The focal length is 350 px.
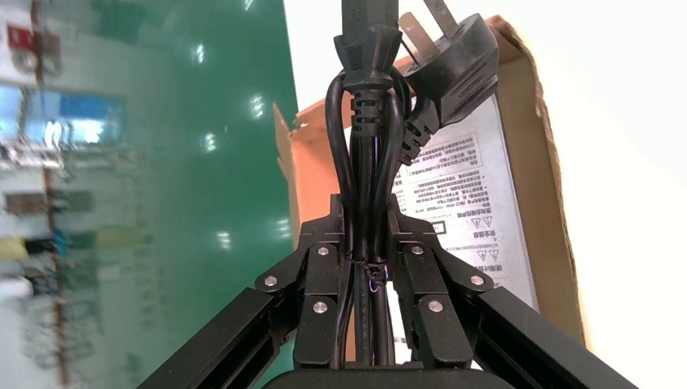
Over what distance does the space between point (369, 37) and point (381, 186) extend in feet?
0.178

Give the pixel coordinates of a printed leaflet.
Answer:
(467, 194)

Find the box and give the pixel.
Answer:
(553, 203)

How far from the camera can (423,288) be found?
0.324 ft

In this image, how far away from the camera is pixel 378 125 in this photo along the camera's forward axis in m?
0.136

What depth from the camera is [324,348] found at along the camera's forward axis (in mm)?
79

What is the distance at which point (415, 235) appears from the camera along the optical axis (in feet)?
0.430

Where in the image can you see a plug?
(451,58)

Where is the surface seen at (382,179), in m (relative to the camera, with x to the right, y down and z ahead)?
(0.015, -0.007, 0.137)

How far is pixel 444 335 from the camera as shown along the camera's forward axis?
0.269 ft

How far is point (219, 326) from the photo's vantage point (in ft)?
0.288

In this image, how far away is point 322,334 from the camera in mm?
83

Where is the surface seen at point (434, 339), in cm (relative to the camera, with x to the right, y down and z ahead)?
(2.1, 3.2, 8.0)

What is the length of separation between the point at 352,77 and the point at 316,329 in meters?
0.090

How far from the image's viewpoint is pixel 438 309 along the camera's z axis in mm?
91

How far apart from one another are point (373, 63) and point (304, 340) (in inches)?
3.73
